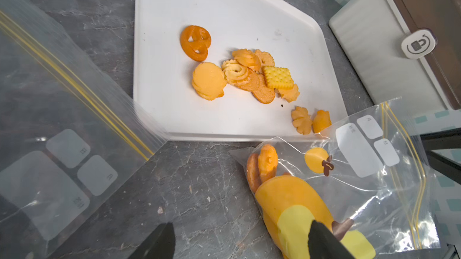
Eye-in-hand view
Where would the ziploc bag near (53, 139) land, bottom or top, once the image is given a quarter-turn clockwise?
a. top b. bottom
a
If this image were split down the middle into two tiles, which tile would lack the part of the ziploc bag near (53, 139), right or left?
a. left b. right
b
